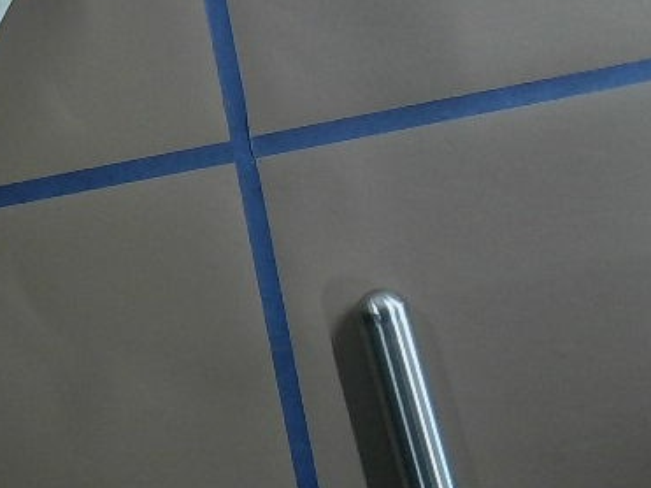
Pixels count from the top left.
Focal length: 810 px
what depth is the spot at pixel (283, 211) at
373 mm
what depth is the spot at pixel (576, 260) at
386 mm
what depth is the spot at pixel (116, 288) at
369 mm
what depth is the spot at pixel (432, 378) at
384 mm
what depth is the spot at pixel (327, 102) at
372 mm
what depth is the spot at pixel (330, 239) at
376 mm
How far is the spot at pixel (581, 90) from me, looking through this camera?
381 mm
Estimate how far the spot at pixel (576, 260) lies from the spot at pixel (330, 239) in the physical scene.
112 mm
